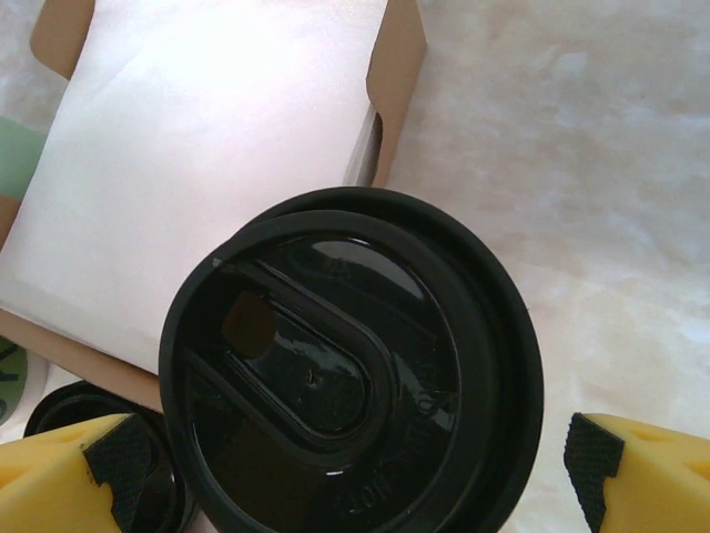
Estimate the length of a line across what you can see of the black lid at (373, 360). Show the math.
Physical size ≈ 8.2 cm
Endpoints: (160, 360), (538, 360)
Size in pixels = 538 − 160 = 378 px
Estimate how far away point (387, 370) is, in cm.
8.2
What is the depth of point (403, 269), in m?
0.085
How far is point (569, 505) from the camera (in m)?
0.172
